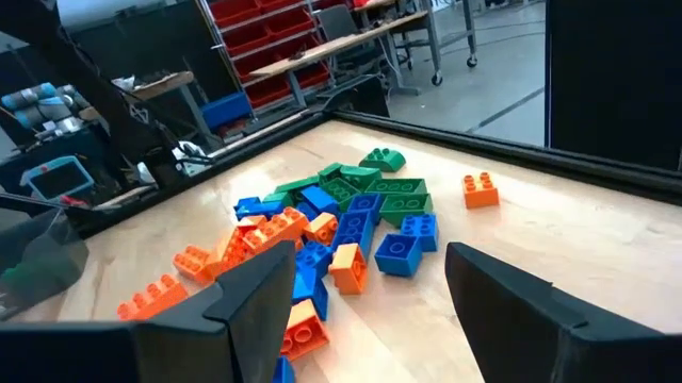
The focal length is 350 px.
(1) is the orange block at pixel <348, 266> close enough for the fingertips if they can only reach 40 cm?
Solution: Yes.
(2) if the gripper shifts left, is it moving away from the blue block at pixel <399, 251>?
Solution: Yes.
